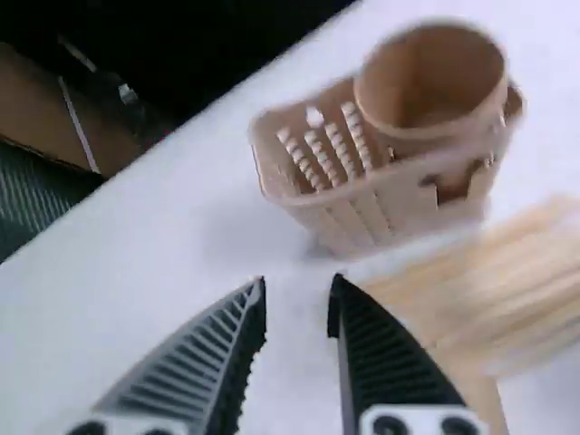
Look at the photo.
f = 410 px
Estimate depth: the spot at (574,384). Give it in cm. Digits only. 28.4
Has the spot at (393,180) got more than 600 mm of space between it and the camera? No
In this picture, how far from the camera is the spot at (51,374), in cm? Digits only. 43.6
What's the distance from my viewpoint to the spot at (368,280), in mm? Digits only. 357
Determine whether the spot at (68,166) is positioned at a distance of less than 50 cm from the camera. No
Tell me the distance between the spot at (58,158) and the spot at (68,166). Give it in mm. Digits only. 41
